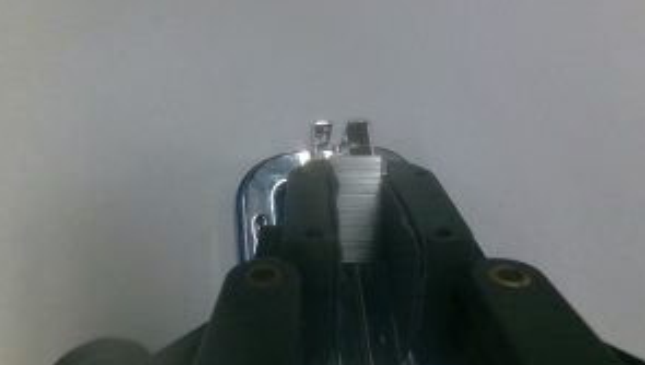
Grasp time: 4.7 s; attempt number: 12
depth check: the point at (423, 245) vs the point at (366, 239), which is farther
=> point at (366, 239)
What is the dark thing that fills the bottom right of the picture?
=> part of the gripper
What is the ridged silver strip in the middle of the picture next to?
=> The ridged silver strip is between the two dark gripper fingers.
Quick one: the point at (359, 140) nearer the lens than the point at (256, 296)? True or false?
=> false
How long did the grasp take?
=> 4.7 s
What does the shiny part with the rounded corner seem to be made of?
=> It seems to be made of polished metal.
